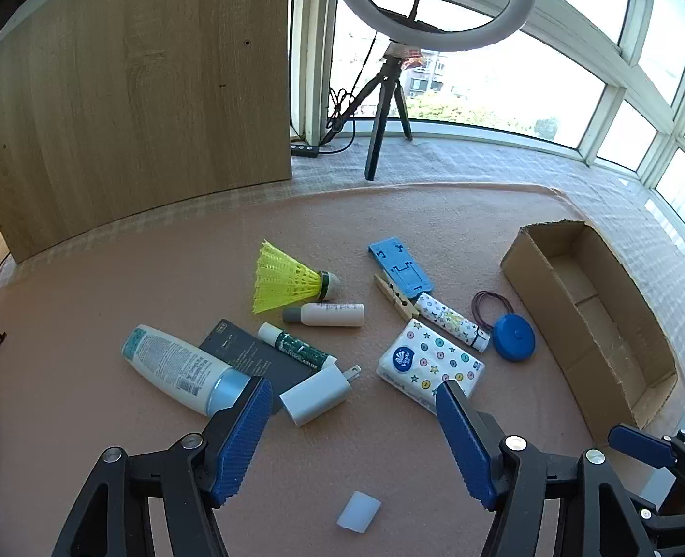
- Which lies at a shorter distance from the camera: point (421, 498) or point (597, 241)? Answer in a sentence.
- Point (421, 498) is the nearer one.
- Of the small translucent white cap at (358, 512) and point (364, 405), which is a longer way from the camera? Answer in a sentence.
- It would be point (364, 405).
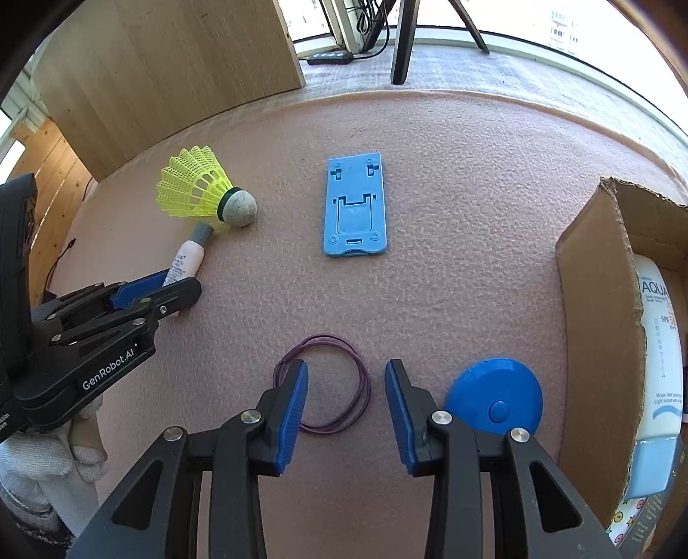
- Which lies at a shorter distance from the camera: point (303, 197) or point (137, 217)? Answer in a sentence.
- Point (303, 197) is the nearer one.
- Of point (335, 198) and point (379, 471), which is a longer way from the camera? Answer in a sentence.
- It would be point (335, 198).
